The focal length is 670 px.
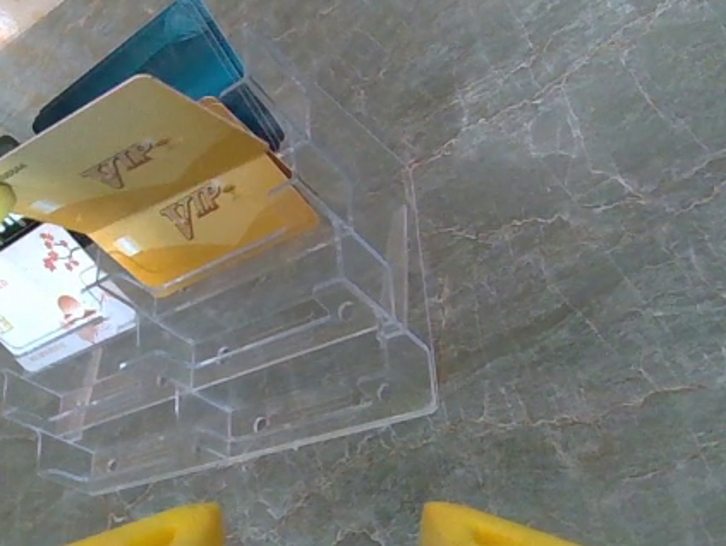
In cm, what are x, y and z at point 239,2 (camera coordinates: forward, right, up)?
(41.5, -7.7, 16.8)

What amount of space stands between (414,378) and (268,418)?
0.070 m

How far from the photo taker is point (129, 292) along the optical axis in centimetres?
26.2

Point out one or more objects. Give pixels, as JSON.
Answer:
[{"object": "clear rack", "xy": [330, 373]}]

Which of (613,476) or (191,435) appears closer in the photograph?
(613,476)

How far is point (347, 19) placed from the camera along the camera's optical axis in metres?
0.343

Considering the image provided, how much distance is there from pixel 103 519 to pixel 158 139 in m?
0.209

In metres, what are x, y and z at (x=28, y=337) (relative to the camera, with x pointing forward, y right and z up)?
(0.294, -0.152, -0.029)

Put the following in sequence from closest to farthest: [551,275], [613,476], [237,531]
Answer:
[613,476] < [551,275] < [237,531]

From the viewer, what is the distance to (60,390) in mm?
327

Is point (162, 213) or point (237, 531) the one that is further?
point (237, 531)

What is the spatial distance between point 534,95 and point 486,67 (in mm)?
29

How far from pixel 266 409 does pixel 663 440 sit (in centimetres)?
15.1

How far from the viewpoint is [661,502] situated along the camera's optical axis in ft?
0.598

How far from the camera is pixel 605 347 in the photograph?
206 mm

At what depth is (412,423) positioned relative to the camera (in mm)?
235

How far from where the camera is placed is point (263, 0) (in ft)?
1.309

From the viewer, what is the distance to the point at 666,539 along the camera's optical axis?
0.178 metres
